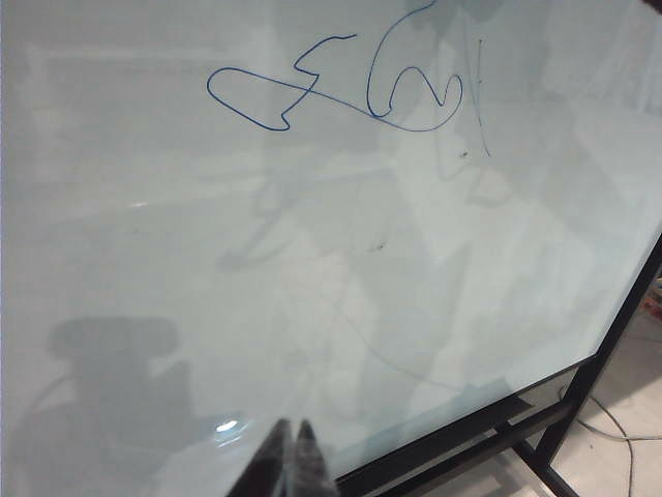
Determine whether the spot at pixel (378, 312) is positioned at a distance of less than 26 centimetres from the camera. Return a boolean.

False

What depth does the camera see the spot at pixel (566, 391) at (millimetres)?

841 millimetres

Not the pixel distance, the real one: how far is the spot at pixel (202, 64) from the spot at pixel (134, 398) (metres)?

0.249 metres

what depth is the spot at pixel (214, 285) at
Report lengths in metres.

0.350 metres

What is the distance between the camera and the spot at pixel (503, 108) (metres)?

0.419 metres

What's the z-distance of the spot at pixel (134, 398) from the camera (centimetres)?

36.1 centimetres

